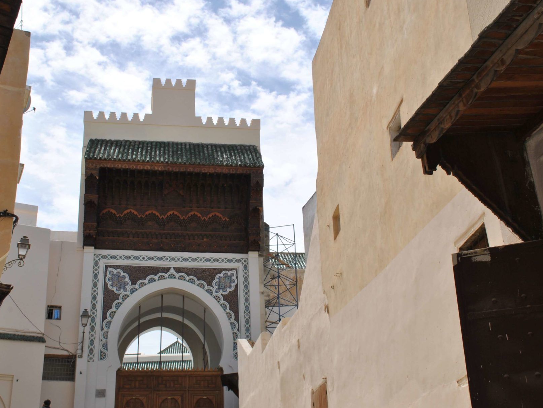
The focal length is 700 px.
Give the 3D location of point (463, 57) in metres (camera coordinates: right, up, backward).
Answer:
(0.67, 0.51, -2.47)

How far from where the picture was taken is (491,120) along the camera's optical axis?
9.76ft

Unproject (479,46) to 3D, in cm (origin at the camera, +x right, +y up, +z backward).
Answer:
(71, 54, -241)

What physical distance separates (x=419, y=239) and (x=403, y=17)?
4.99 feet

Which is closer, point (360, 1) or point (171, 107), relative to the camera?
point (360, 1)

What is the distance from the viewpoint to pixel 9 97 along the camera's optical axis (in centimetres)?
779

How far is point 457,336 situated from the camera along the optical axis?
12.3 ft

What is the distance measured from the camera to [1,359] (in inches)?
474

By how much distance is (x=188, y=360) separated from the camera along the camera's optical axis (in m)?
23.9

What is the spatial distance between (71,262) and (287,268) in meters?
4.98

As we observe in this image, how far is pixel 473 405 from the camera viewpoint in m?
2.69

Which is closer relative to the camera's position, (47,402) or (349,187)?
(349,187)

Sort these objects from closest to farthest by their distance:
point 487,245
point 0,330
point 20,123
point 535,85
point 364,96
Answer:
point 535,85 < point 487,245 < point 364,96 < point 20,123 < point 0,330

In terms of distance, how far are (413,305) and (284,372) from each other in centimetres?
454

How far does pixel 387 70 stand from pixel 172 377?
961cm

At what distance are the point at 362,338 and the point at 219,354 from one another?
9.95 metres

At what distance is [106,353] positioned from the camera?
13.0 meters

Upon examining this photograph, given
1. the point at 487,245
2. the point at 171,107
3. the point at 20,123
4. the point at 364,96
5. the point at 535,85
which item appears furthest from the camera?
the point at 171,107

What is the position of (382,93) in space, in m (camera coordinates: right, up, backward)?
(0.82, 0.82, -5.21)

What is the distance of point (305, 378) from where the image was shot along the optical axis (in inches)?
298

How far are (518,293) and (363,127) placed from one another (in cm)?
311

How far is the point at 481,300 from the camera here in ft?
9.13

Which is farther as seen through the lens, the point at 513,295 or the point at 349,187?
the point at 349,187
